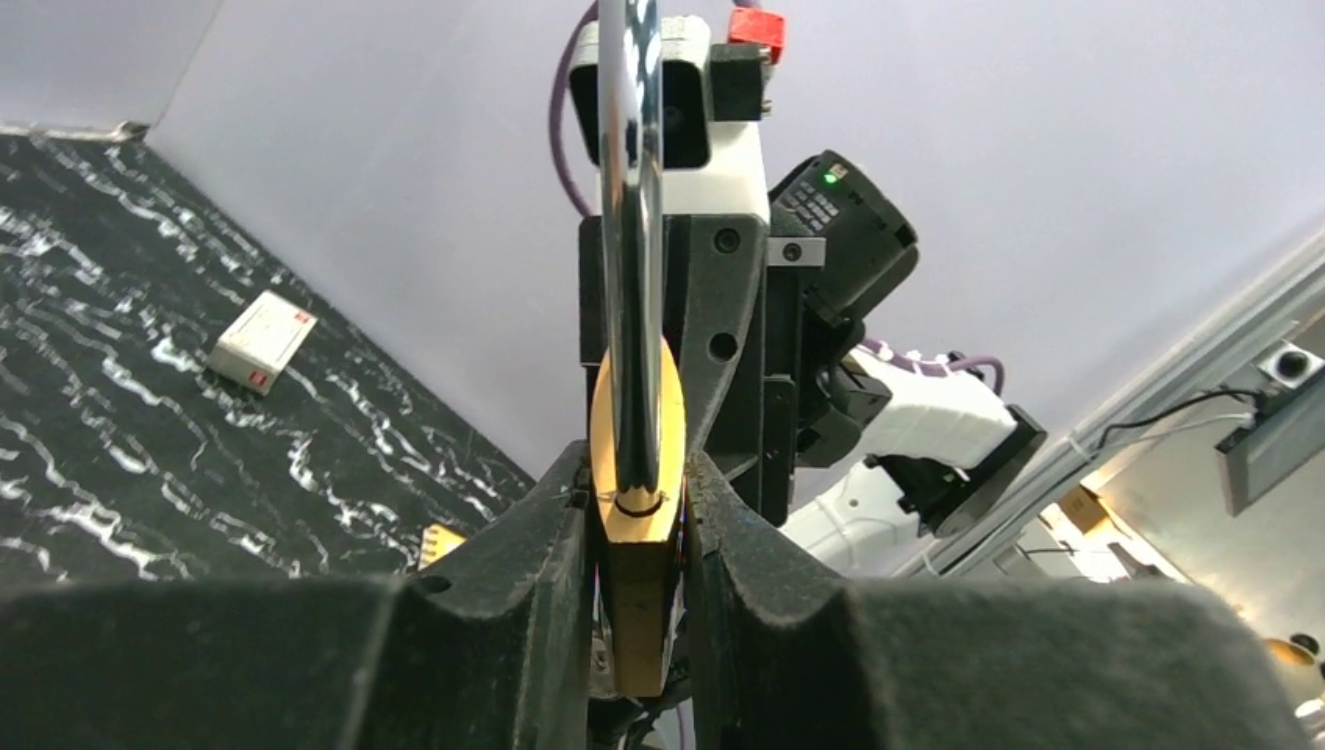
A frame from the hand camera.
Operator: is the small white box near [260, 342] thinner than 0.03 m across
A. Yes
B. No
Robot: B
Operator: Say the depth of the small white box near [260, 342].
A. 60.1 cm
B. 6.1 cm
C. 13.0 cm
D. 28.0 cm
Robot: A
